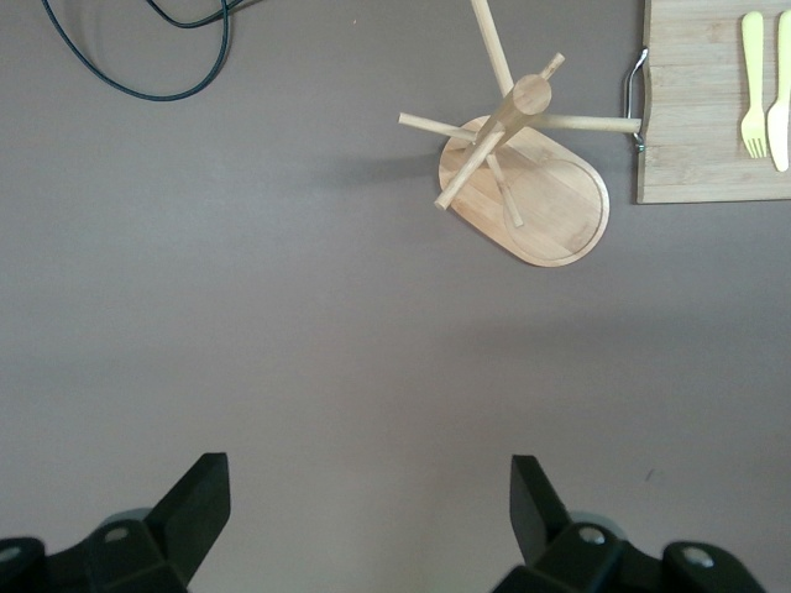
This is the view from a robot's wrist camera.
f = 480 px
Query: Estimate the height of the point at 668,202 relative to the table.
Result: 0.015 m
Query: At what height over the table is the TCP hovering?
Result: 0.451 m
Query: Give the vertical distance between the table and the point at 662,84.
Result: 0.017 m
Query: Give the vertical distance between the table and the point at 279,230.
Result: 0.000 m
